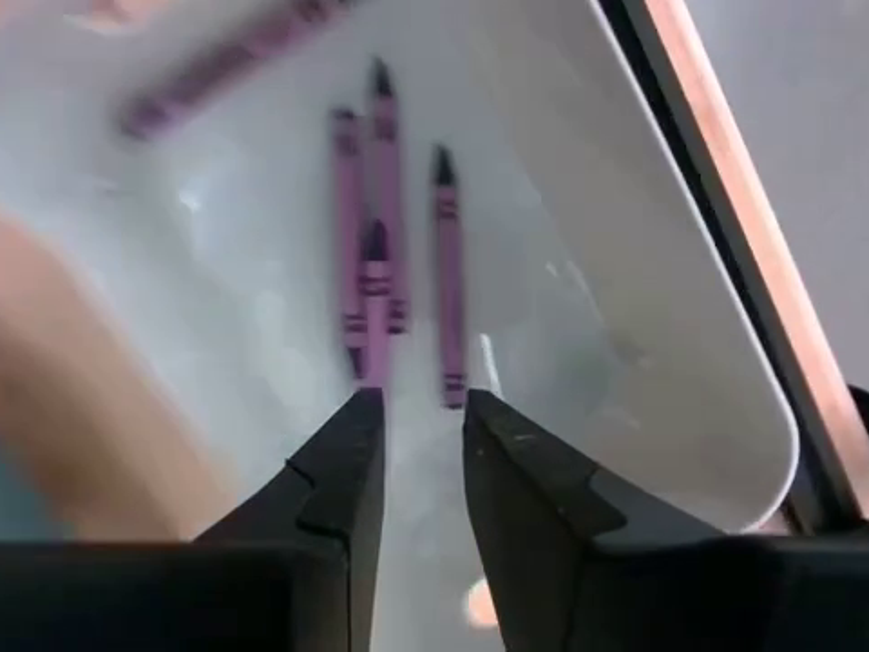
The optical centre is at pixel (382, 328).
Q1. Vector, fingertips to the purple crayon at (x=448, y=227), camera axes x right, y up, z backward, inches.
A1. [0.6, 2.0, -3.9]

